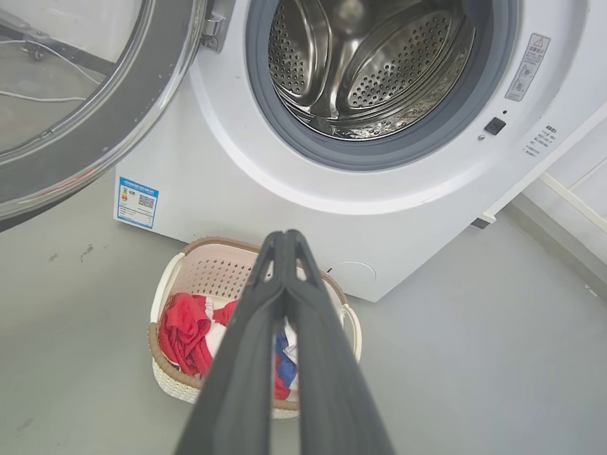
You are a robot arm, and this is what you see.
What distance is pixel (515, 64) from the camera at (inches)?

Approximately 15.4 in

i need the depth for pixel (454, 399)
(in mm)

Approximately 699 mm

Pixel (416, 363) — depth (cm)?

Approximately 72.5 cm

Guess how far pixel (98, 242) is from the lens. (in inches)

Approximately 23.0 in

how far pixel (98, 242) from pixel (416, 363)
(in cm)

Approximately 72.6 cm

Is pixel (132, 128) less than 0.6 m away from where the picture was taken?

Yes

